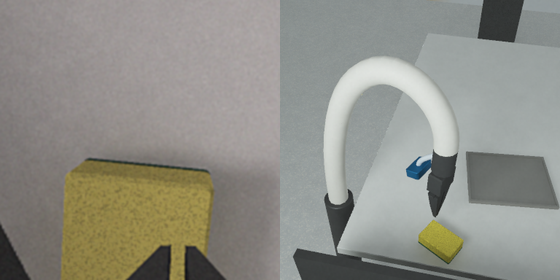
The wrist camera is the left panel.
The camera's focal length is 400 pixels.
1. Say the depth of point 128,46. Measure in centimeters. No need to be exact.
22 centimetres
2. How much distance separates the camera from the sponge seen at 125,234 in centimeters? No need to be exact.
19 centimetres
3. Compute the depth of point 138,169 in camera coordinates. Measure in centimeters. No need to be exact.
21 centimetres
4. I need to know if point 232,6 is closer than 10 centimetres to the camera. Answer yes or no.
no
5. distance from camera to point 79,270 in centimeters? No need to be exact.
20 centimetres
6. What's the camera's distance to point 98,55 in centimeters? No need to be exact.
22 centimetres
